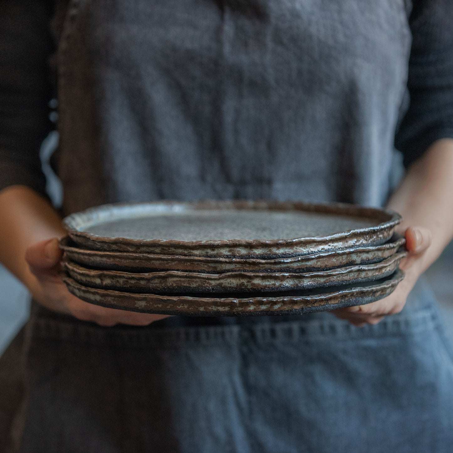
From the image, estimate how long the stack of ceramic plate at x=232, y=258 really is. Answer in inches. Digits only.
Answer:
10.4
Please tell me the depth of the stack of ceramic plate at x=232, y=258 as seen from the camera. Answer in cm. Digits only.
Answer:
44.2
